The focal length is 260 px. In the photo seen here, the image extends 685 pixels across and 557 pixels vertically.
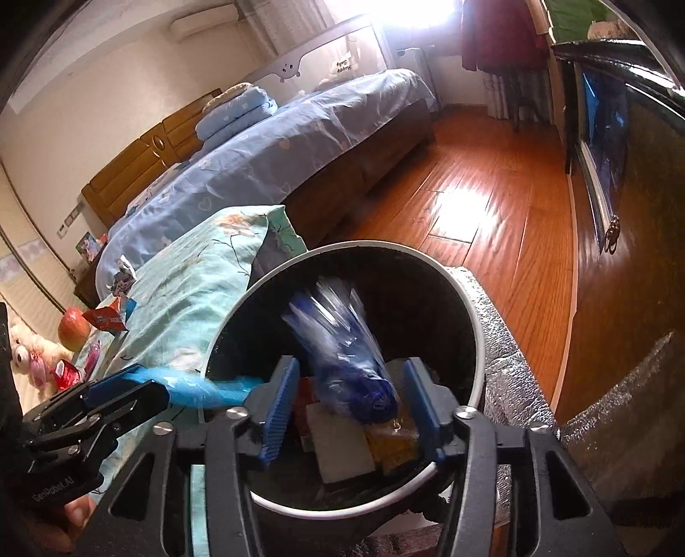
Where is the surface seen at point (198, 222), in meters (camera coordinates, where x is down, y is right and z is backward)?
(-0.181, -0.374, -0.571)

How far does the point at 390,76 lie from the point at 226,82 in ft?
7.272

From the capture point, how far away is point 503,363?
328 millimetres

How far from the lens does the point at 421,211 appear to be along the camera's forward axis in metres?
0.971

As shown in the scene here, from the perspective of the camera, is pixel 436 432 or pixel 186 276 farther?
pixel 186 276

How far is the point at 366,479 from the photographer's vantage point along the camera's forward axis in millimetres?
182

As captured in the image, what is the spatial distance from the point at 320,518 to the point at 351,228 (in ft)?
3.338

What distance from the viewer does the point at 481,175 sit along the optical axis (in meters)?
1.008

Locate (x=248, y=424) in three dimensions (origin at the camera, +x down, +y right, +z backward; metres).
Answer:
(0.043, -0.032, -0.074)

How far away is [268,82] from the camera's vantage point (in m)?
1.650

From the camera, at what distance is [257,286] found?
223 mm

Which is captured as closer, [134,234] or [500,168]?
[134,234]

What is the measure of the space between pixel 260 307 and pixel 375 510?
0.185 meters

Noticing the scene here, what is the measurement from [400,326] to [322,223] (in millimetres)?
761

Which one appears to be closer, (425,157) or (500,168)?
(500,168)

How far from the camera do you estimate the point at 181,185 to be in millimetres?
562

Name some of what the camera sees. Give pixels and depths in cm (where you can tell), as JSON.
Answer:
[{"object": "apple", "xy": [73, 330]}, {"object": "crinkled blue plastic wrapper", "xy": [343, 343]}, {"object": "plush toy", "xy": [30, 356]}, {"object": "light blue pack", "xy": [201, 388], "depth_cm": 14.1}]

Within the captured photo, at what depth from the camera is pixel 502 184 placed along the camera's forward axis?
0.926 meters
